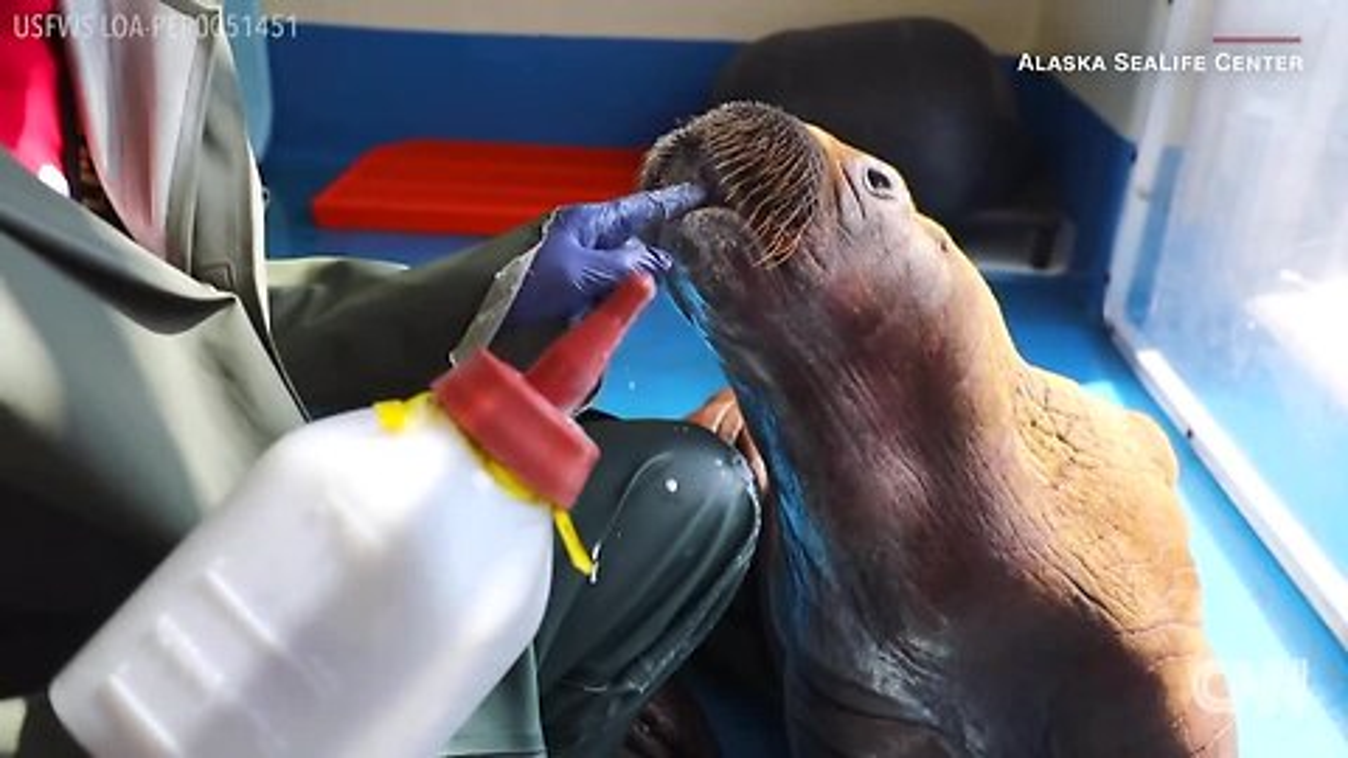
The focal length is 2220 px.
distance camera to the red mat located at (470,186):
340 centimeters
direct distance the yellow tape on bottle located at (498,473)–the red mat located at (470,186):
228 centimeters
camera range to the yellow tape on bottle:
116 centimeters
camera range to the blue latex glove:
158 centimeters
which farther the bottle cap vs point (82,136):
Point (82,136)
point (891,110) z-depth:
310 centimeters
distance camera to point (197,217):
155 centimeters
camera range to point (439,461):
116 centimeters
